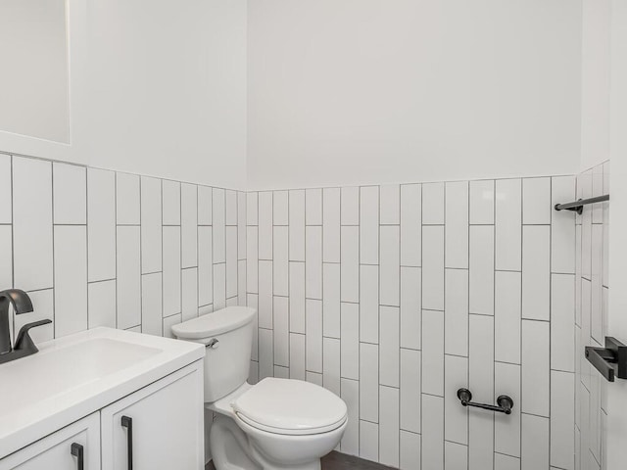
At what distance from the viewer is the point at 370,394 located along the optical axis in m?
1.69

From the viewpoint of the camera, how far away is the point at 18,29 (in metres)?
1.06

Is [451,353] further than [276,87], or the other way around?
[276,87]

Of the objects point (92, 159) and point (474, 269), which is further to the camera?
point (474, 269)

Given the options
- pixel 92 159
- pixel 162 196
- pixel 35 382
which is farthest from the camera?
pixel 162 196

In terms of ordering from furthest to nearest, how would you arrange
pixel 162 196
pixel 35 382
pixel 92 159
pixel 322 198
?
pixel 322 198 → pixel 162 196 → pixel 92 159 → pixel 35 382

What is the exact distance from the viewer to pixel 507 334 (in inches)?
57.1

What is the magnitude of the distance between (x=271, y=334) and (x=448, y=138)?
1.34 meters

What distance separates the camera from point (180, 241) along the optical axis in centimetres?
154

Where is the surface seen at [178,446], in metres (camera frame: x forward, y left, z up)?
(0.98, 0.38, -0.60)

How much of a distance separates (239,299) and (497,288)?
1289 millimetres

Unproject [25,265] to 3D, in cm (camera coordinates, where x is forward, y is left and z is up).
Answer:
(102, 84, -9)

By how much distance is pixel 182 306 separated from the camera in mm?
1549

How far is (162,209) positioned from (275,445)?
1018 mm

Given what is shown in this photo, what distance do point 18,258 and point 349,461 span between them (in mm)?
1631

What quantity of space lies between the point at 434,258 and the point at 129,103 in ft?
4.64

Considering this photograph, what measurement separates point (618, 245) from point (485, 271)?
81cm

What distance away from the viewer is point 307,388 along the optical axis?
4.99 ft

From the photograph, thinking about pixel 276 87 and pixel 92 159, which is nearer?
pixel 92 159

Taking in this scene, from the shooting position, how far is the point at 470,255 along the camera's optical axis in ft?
4.94

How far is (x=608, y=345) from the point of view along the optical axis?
0.70m

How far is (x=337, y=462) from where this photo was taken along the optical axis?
171 cm

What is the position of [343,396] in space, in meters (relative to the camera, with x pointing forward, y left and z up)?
(1.76, -0.15, -0.82)
